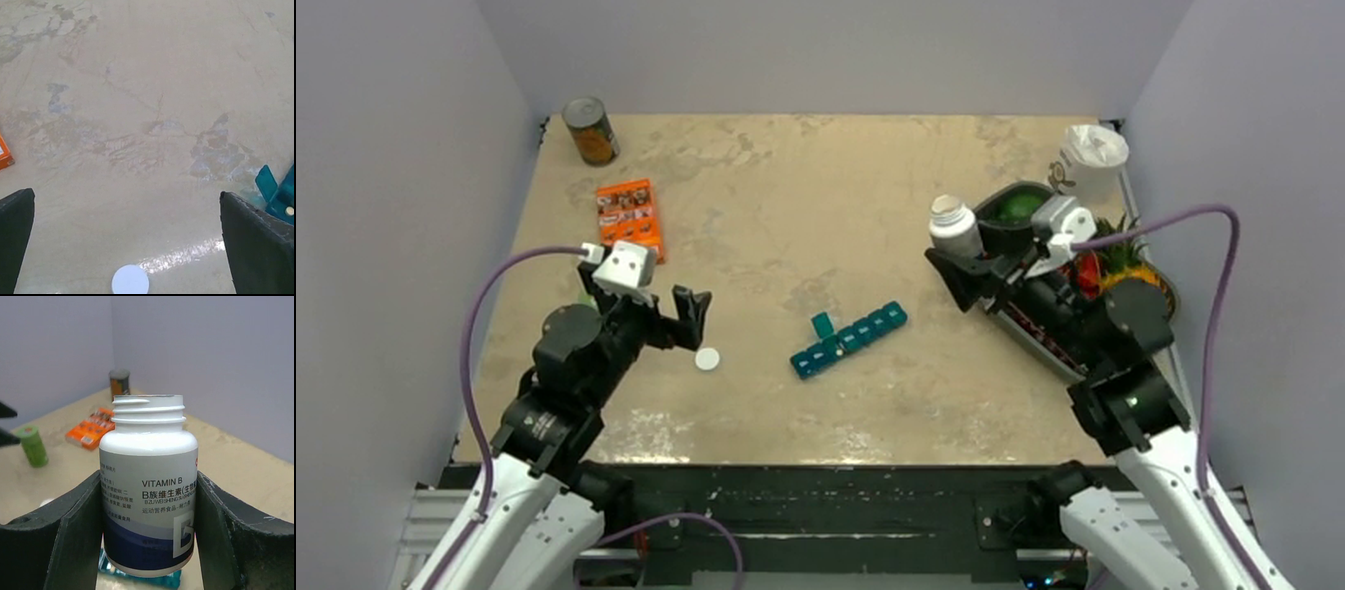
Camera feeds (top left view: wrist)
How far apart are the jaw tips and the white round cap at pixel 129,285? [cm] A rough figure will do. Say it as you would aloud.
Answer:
twenty-one centimetres
